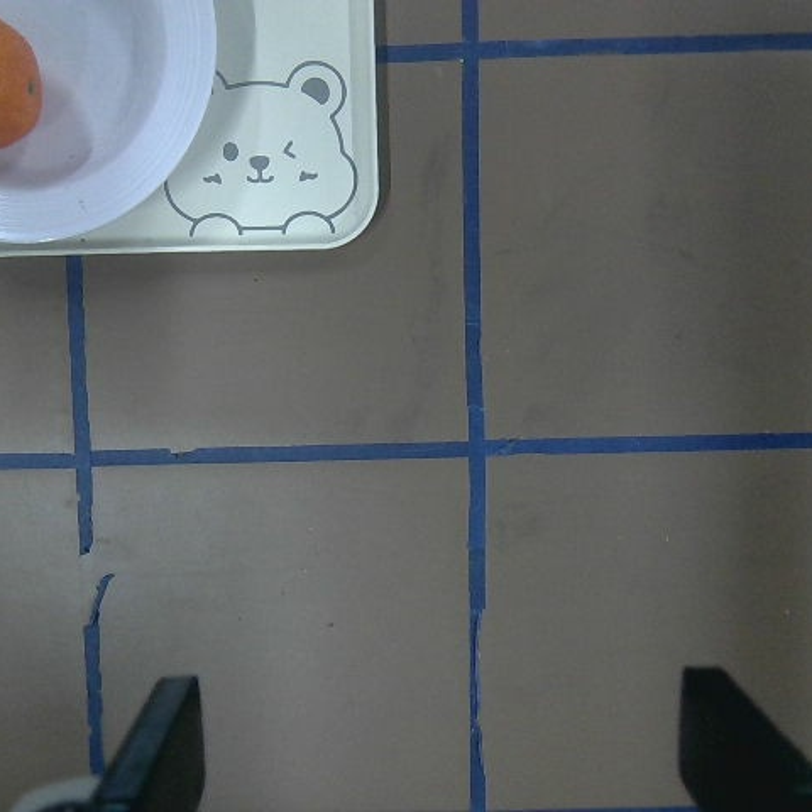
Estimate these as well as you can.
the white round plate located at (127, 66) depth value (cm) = 46.4
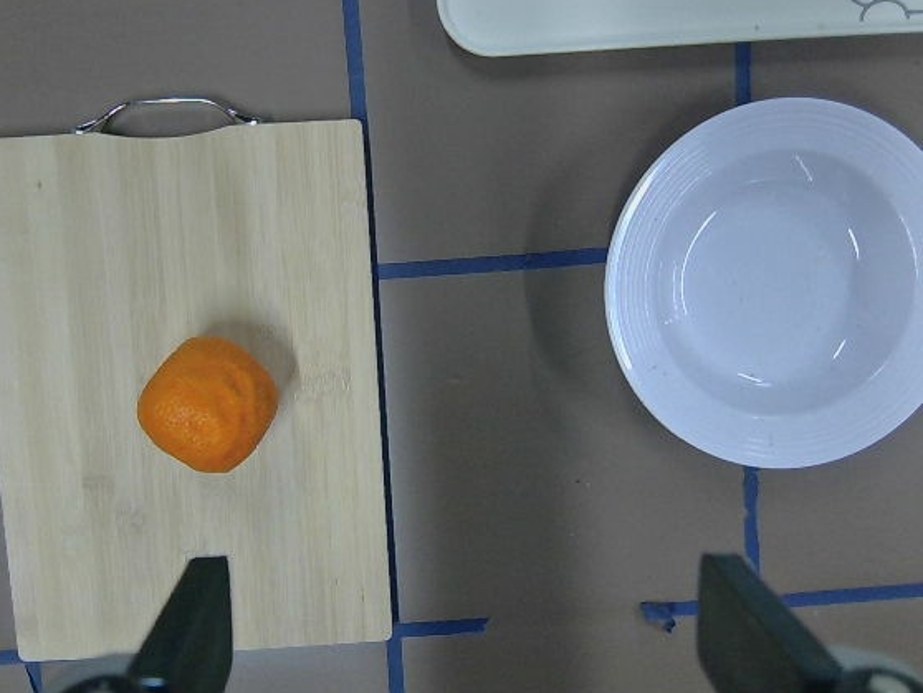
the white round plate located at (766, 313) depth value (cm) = 48.8
